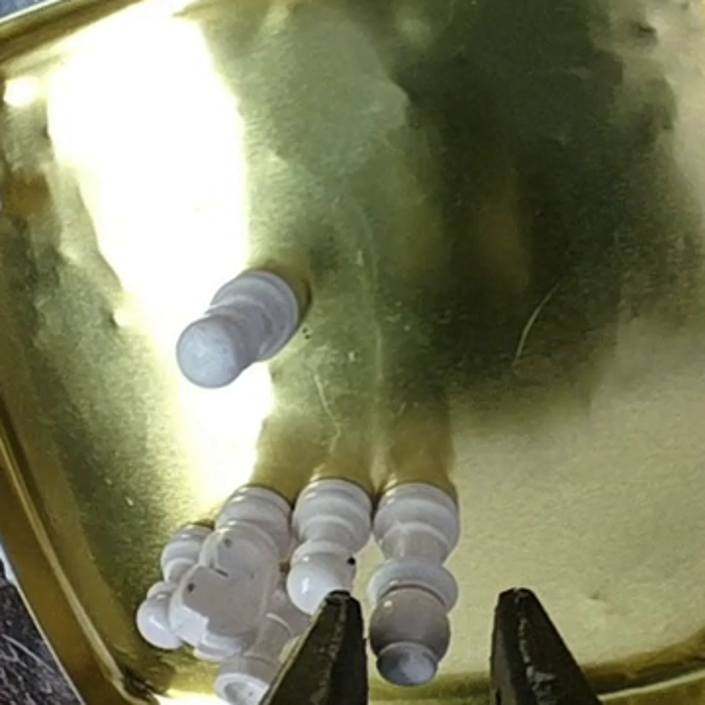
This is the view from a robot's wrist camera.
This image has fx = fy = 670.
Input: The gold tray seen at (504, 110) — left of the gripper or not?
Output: no
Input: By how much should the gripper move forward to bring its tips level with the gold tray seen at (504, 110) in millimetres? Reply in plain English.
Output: Moving straight along its axis, the tool tip reaches the level of the gold tray seen at (504, 110) after 49 millimetres.
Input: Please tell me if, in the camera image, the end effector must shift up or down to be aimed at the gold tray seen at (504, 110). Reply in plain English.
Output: From the wrist cam's viewpoint, getting the tool on the gold tray seen at (504, 110) means going up.
